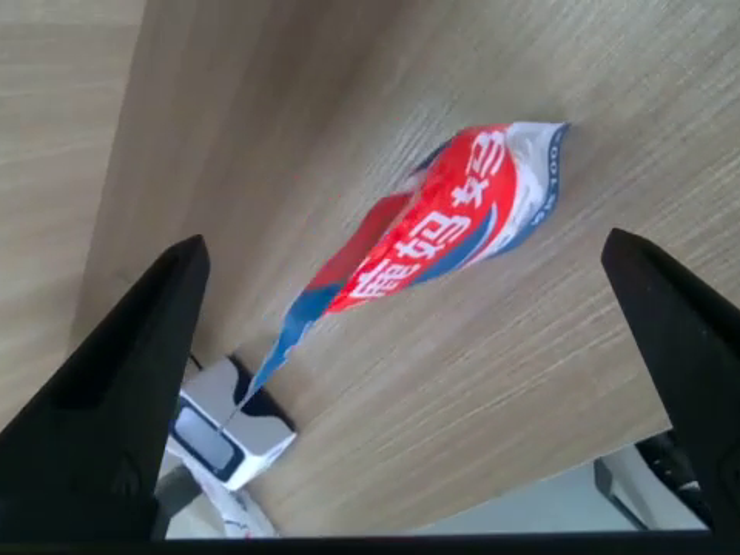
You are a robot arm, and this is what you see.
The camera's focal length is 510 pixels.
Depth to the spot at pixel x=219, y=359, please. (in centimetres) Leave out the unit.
53.7
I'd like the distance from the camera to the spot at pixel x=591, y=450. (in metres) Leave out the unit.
0.311
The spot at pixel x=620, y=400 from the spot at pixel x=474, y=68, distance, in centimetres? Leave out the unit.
20.5
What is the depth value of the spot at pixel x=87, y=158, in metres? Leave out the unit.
0.469
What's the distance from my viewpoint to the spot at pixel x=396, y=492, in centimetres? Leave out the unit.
43.6
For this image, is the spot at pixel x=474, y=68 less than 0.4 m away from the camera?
yes
